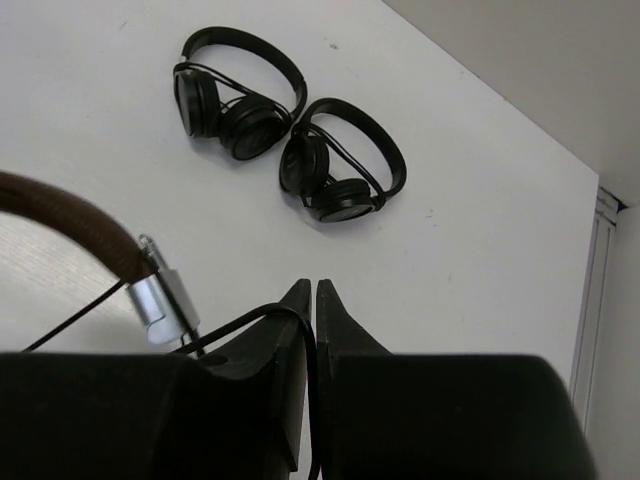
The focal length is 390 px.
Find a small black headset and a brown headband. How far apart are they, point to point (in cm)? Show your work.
Small black headset: pixel (252, 122), depth ≈ 39.0 cm
Brown headband: pixel (30, 199), depth ≈ 13.6 cm
Offset in the image plane ≈ 10.5 cm
Depth offset = 39.0 - 13.6 = 25.4 cm
Distance = sqrt(offset in the image plane^2 + depth offset^2) = sqrt(10.5^2 + 25.4^2) = 27.5 cm
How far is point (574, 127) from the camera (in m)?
0.658
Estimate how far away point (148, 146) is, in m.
0.410
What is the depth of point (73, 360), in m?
0.033
